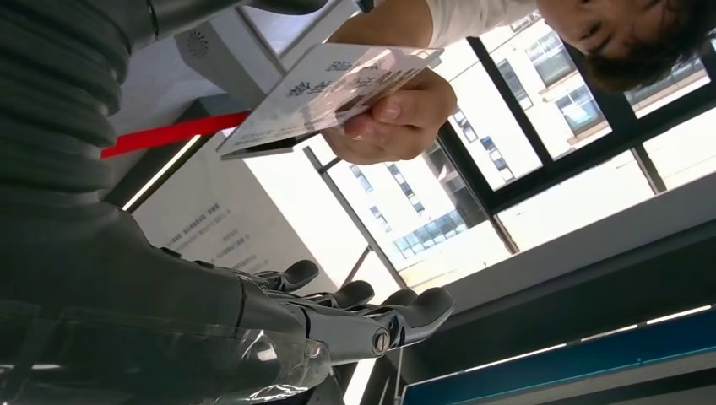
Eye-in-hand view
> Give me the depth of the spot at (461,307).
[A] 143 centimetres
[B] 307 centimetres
[B] 307 centimetres
